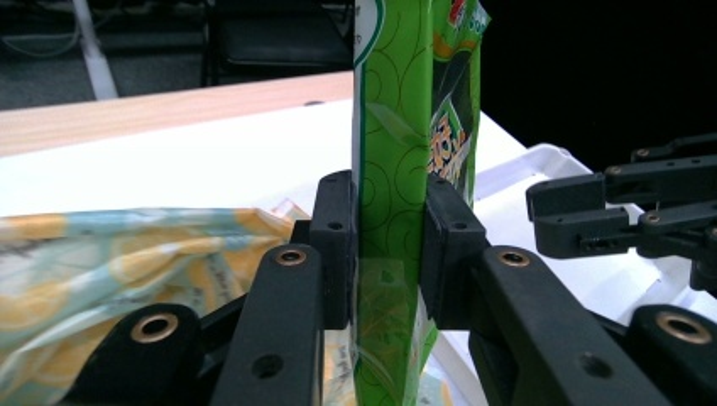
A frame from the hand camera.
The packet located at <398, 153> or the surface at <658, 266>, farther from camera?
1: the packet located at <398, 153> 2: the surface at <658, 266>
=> 2
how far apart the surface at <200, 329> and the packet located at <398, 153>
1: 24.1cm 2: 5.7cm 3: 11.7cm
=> 2
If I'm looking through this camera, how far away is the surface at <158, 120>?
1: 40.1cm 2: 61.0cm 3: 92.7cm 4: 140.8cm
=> 1
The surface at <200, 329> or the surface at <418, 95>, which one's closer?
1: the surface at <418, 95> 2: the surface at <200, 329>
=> 2
